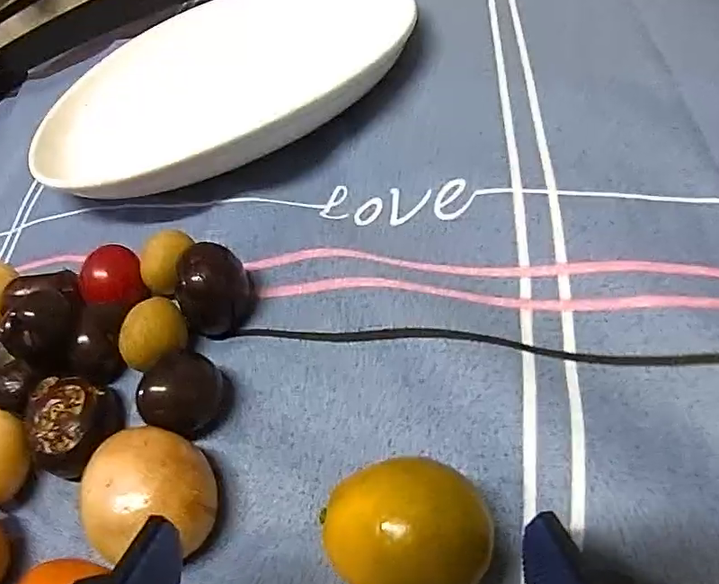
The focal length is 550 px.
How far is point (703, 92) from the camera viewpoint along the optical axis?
22.2 centimetres

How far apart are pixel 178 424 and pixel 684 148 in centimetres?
22.5

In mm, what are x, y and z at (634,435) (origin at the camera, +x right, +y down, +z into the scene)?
(76, 37, 135)

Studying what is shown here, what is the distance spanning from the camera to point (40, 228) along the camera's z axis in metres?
0.300

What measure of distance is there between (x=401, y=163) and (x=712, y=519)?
187mm

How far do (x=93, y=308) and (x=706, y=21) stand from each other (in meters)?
0.374

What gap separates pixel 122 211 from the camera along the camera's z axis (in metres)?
0.283

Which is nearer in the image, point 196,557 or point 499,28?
point 196,557

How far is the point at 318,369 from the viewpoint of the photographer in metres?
0.182

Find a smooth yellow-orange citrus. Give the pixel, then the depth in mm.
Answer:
[406,533], 112 mm

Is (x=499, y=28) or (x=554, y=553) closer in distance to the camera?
(x=554, y=553)

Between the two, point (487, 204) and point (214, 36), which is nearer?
point (487, 204)

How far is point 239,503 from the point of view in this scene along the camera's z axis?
15.8 centimetres

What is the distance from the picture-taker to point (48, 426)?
0.175m

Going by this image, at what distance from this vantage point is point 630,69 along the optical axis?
244 mm

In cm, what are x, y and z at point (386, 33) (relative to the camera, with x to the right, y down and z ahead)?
(1.6, -14.9, 29.1)

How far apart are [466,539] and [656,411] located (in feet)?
0.227

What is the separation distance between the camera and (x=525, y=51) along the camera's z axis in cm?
27.3
